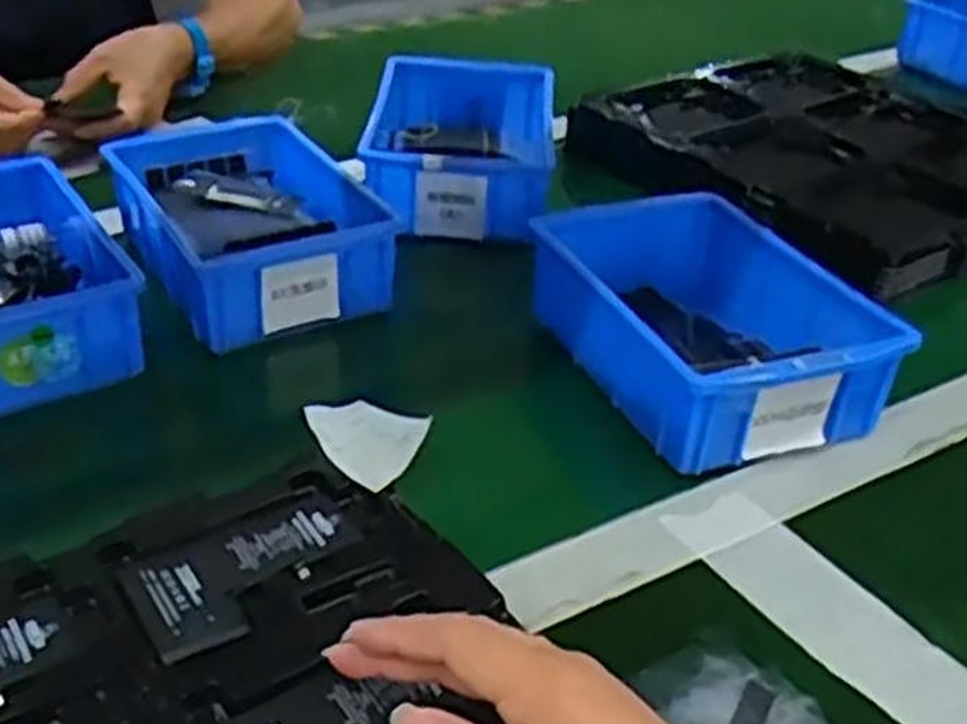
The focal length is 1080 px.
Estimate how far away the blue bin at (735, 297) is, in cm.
60.5
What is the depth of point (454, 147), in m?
0.77
